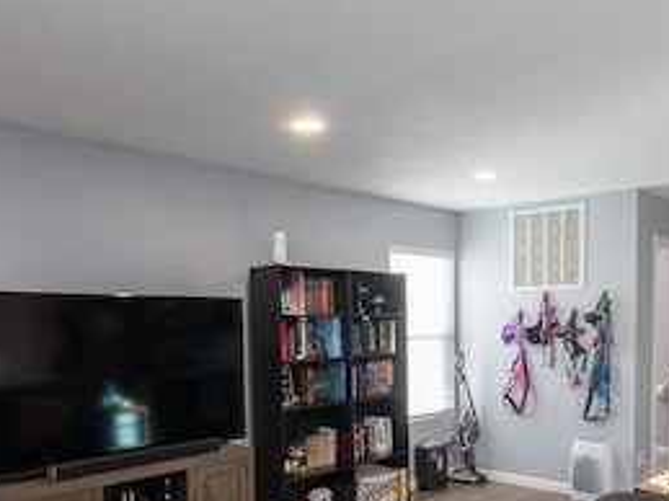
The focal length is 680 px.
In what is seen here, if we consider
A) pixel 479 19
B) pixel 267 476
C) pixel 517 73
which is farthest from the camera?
pixel 267 476

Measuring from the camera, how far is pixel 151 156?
4093 millimetres

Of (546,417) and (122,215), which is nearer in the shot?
(122,215)

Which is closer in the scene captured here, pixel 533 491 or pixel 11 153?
pixel 11 153

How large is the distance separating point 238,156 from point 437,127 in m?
1.27

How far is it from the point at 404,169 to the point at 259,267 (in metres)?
1.11

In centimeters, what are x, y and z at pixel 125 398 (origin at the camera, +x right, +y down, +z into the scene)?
(-104, 77, 345)

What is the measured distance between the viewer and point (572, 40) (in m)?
2.34

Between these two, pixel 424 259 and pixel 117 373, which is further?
pixel 424 259

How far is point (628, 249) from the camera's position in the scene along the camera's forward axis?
191 inches

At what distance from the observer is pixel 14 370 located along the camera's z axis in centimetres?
312

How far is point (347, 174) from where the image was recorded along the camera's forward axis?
4508mm

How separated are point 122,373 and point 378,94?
6.10 feet

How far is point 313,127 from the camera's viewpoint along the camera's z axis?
3458 mm

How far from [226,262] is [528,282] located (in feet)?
8.29

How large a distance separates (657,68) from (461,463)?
4.04 m

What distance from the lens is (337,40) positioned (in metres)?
2.41

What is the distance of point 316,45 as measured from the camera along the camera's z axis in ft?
8.07

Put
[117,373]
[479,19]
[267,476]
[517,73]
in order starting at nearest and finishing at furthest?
[479,19]
[517,73]
[117,373]
[267,476]

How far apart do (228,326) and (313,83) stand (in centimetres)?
165

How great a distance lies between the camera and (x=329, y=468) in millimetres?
4451

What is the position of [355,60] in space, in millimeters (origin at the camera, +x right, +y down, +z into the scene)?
(92, -672, 2583)

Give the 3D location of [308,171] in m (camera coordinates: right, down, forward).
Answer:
(-0.14, -0.47, 4.47)
